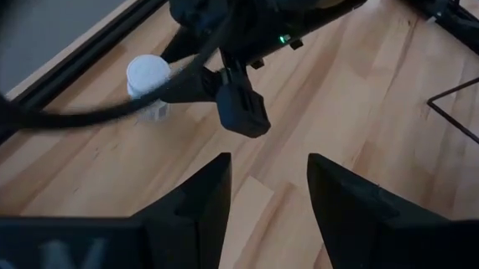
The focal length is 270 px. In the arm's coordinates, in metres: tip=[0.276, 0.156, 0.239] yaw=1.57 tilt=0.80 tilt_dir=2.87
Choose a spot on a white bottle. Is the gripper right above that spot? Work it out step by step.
White bottle: at (149, 70)
Spot straight below the gripper: (205, 216)
Error right in the picture ≈ -0.076 m
Error up in the picture ≈ 0.133 m
Picture right, in the arm's axes = (cos(yaw), sin(yaw)) = (cos(1.57), sin(1.57)) = (0.001, 1.000)
Picture up, in the arm's axes = (-sin(yaw), cos(yaw)) = (-1.000, 0.001)
Move = error right × picture right + error up × picture up = -0.076 × (0.001, 1.000) + 0.133 × (-1.000, 0.001) = (-0.133, -0.076) m
Target = tip + move = (0.276, 0.156) + (-0.133, -0.076) = (0.143, 0.080) m
Length of the move = √((-0.133)² + (-0.076)²) = 0.153 m
Lined up (within 0.02 m)? 0.153 ≥ 0.02, so no
